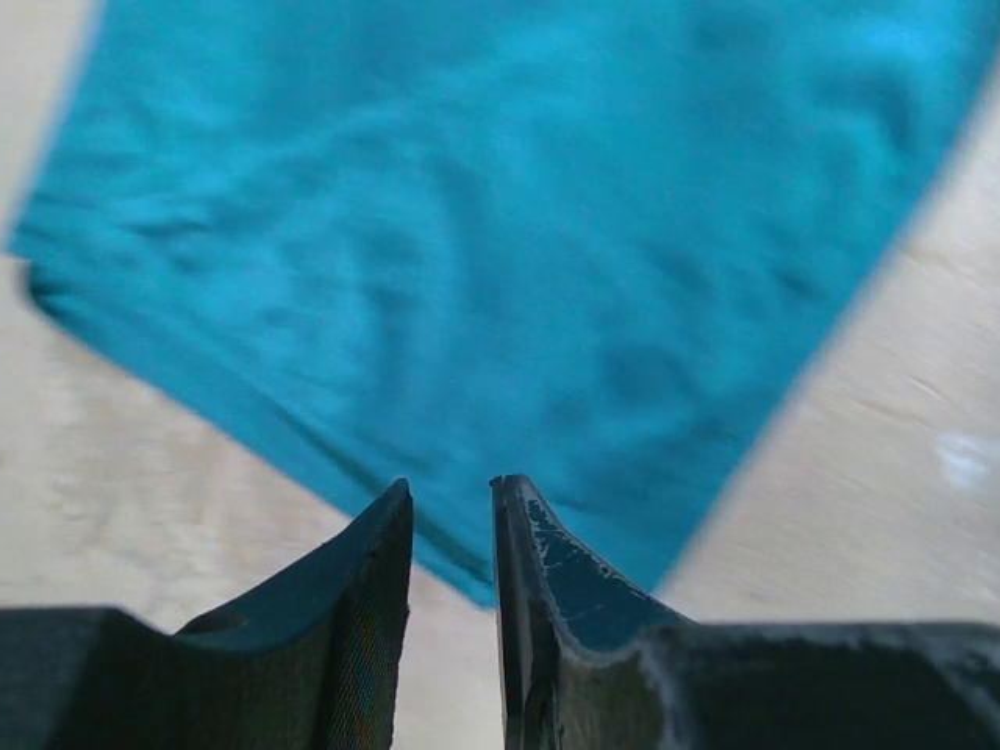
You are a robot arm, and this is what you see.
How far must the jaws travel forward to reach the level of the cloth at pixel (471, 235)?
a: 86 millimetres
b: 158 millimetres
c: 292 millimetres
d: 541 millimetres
a
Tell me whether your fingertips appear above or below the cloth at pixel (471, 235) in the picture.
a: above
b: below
b
